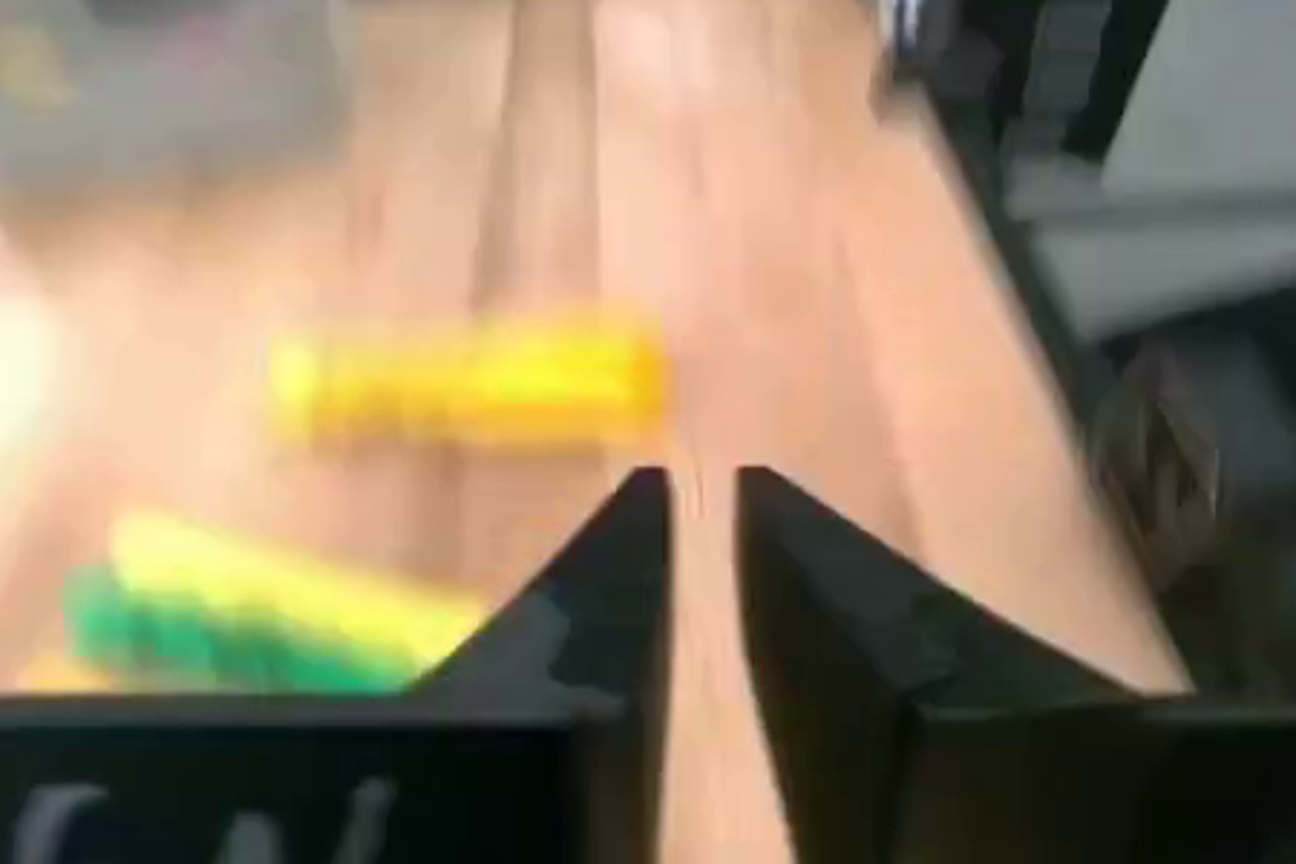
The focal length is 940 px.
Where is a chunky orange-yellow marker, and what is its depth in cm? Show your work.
Pixel: (531, 384)
Edge pixels: (275, 394), (666, 379)
Size in the image = √((666 − 275)² + (394 − 379)²) = 391 px
True size ≈ 14.3 cm
Distance = focal length × true size / size in the image = 940 × 14.3 / 391 = 34.4 cm
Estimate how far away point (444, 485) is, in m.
0.308
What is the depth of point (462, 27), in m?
0.529
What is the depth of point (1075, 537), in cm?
28.4
